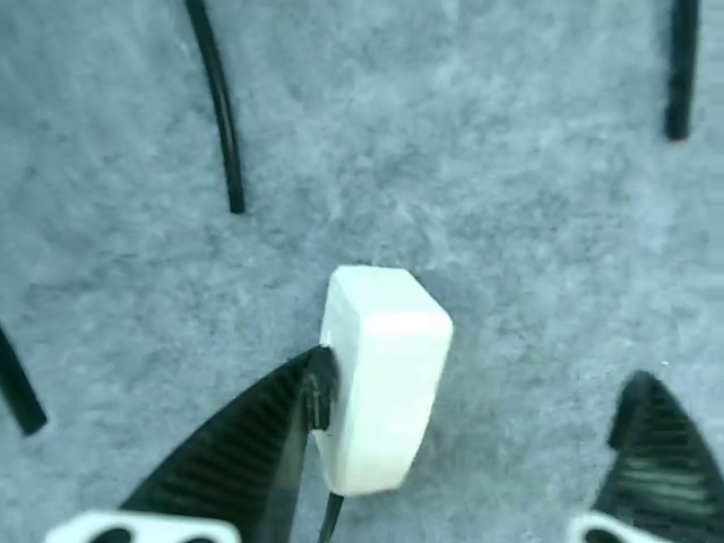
Estimate depth: the white rectangular socket block @ <386, 373>.
(A) 7.7 inches (B) 2.3 inches (C) 1.2 inches (D) 4.2 inches
D
How far away does the spot at <655, 525> sit from the point where this was shot?
(A) 2.9 inches (B) 2.0 inches (C) 0.9 inches (D) 1.3 inches
A
Quick one: depth of the spot at <668, 67>?
(A) 2.5 inches (B) 4.3 inches
B
is the spot at <657, 477> closer than 1 inch to the camera
(A) Yes (B) No
B
Depth of the spot at <334, 509> from the viewer?
(A) 2.4 inches (B) 3.8 inches (C) 10.1 inches (D) 6.2 inches
D
Give me the range from the camera to the spot at <94, 448>.
(A) 11.6 inches (B) 23.4 inches (C) 5.7 inches
C
Find the distance between the spot at <520, 221> and the camera.
(A) 4.8 inches (B) 2.4 inches
A
